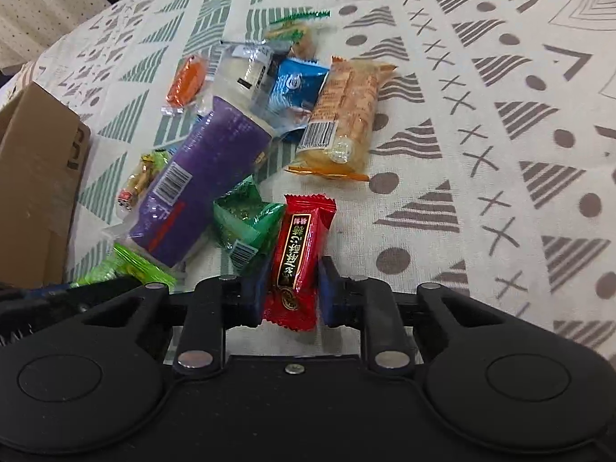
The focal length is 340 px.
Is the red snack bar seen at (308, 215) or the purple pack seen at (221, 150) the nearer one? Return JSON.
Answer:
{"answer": "red snack bar"}
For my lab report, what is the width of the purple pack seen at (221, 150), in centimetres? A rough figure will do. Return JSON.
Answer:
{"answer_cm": 4}
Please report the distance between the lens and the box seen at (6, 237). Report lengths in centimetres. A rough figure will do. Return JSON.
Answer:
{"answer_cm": 19}
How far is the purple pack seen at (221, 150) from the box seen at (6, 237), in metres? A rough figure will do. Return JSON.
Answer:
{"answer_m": 0.20}
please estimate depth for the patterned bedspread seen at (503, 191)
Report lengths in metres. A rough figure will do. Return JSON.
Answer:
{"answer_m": 0.16}
